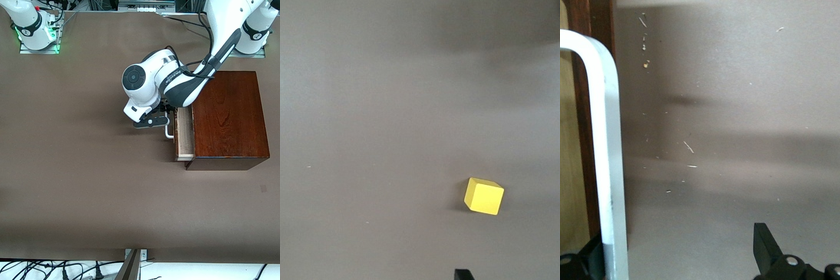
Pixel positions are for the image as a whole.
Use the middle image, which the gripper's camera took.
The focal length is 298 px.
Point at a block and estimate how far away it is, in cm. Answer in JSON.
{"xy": [483, 195], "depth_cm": 51.1}
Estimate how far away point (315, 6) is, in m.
0.499
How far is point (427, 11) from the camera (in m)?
0.498
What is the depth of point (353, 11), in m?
0.500
